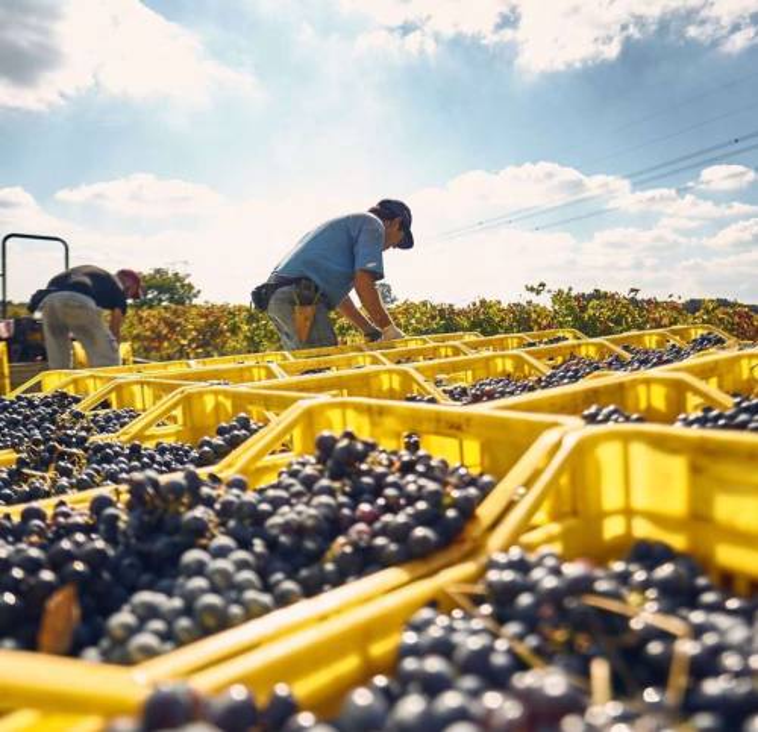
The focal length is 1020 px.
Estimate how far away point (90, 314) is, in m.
5.467
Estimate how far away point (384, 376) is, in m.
3.518
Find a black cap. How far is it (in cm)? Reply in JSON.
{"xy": [399, 214], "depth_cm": 481.5}
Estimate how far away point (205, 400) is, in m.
3.315
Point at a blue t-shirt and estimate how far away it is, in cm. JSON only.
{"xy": [337, 255], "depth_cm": 462.4}
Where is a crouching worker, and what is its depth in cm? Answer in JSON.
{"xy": [335, 278], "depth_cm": 463.2}
